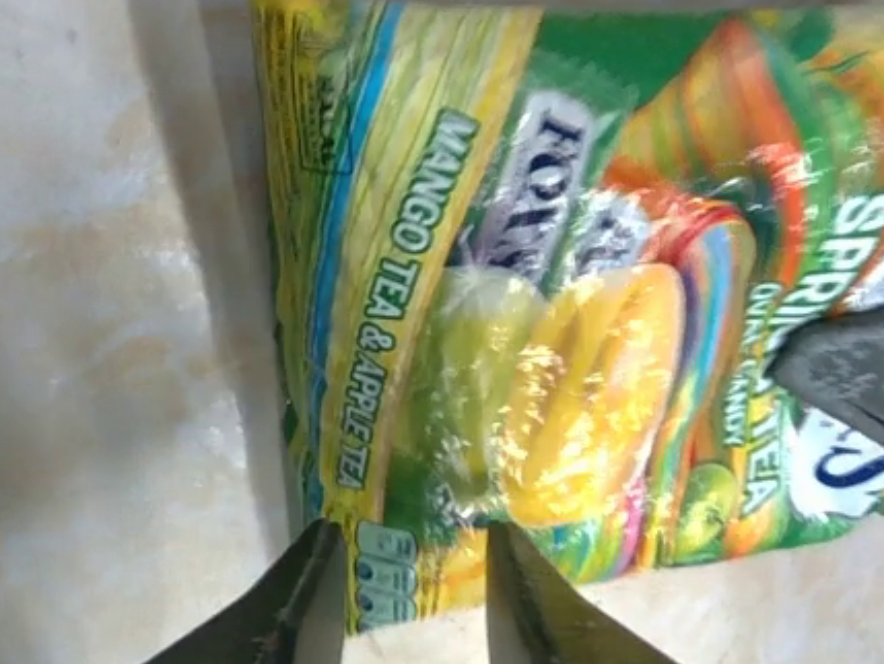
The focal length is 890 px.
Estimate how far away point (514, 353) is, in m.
0.140
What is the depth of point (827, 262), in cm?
15.1
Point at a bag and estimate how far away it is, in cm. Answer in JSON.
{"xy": [590, 192], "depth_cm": 13.1}
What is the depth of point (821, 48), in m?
0.139
